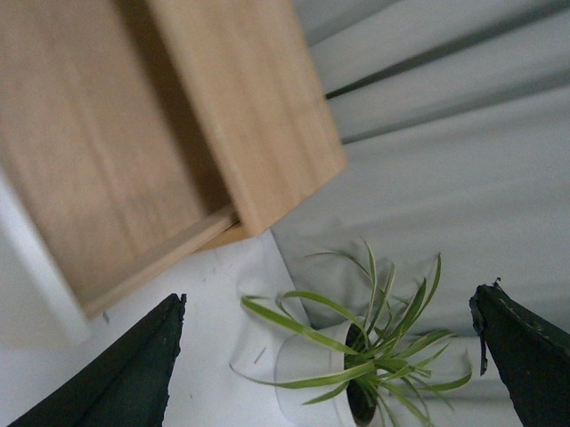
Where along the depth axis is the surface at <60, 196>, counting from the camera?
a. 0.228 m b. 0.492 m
a
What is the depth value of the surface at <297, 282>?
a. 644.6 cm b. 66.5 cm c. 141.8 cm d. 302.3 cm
b
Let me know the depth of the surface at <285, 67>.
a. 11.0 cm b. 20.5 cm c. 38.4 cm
c
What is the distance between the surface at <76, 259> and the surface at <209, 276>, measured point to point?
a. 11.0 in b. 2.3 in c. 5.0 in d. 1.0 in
a
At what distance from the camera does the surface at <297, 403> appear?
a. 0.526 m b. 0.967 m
a
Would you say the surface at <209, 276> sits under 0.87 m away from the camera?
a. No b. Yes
b
